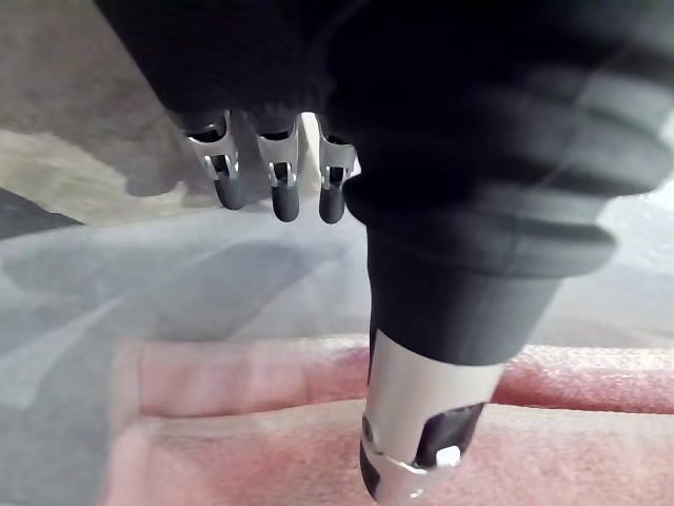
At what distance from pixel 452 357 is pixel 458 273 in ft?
0.060

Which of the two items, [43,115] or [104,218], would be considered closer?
[43,115]

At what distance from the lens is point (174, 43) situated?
0.182 ft

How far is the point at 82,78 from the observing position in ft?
0.298

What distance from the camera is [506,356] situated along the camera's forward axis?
0.210 ft

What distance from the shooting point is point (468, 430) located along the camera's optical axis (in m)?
0.072

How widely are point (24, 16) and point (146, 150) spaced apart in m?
0.051

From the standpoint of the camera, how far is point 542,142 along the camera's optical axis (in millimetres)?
45

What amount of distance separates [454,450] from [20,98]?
6.06 inches

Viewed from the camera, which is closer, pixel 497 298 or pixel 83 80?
pixel 497 298

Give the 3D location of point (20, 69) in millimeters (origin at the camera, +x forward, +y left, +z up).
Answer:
(86, 88, 53)

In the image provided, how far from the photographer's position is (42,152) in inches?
4.60

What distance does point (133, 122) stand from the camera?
0.353 feet

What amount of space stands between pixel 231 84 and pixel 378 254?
45 mm

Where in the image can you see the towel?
[243, 423]

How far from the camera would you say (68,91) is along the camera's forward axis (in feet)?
0.310

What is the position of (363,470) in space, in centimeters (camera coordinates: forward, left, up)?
(8.2, -0.5, -5.3)

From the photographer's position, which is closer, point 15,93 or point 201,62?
point 201,62
